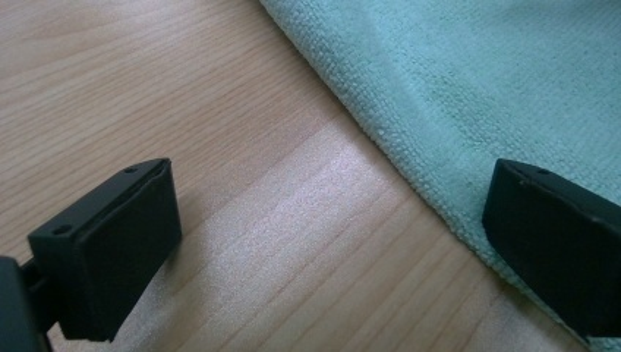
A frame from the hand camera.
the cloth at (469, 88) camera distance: 4 inches
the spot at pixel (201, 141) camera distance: 4 inches
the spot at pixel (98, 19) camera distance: 5 inches
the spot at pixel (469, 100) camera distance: 4 inches
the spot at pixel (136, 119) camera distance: 4 inches
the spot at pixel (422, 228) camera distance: 4 inches
